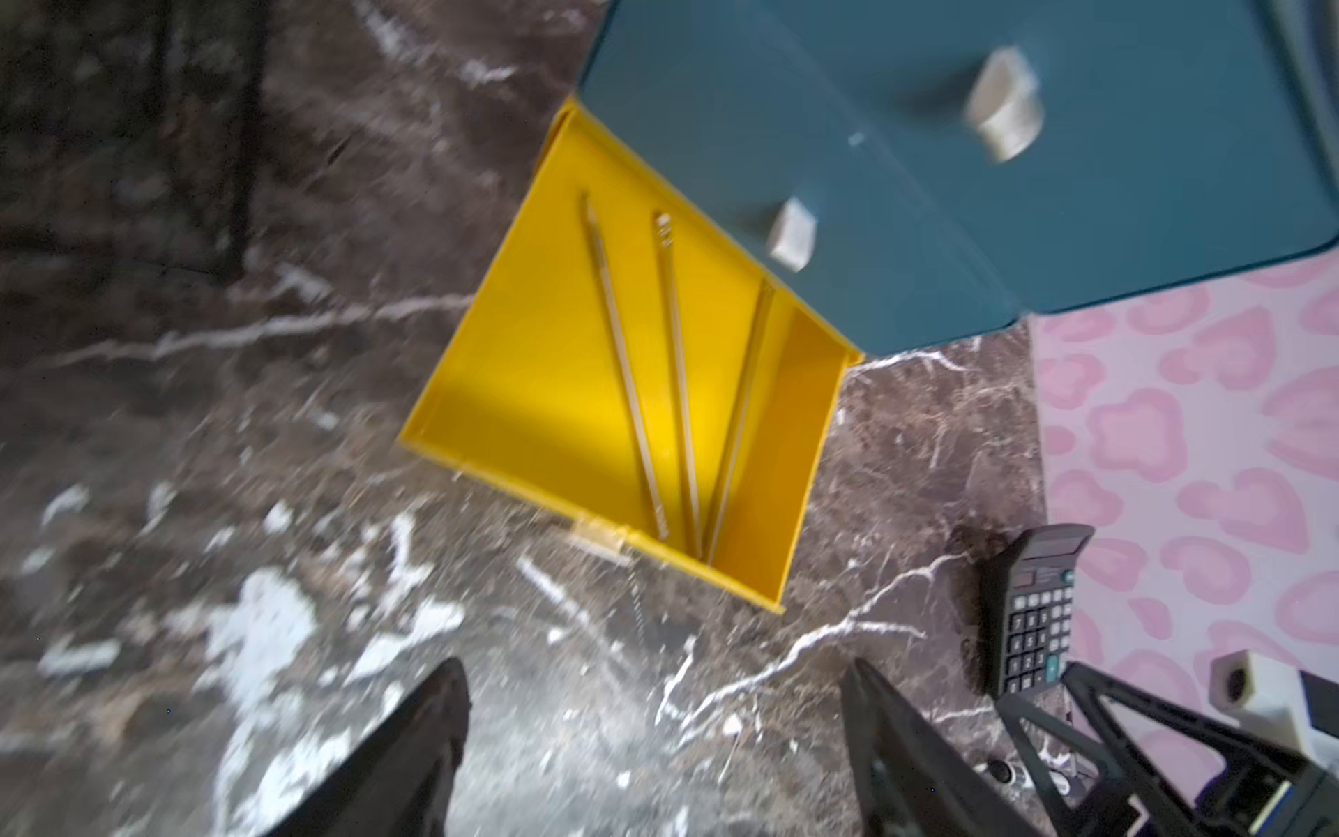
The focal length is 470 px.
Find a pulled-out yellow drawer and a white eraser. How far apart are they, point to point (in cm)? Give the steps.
Pulled-out yellow drawer: pixel (523, 413), depth ~ 24.2 cm
White eraser: pixel (792, 236), depth ~ 18.1 cm
Gap across the image ~ 13.6 cm
Depth gap = 24.2 - 18.1 = 6.1 cm
Straight-line distance = sqrt(gap across the image**2 + depth gap**2) = sqrt(13.6**2 + 6.1**2) = 14.9 cm
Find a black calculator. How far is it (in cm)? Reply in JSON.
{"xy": [1029, 573], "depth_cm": 40.3}
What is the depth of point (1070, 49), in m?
0.113
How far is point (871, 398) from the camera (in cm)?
37.0
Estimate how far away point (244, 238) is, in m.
0.197
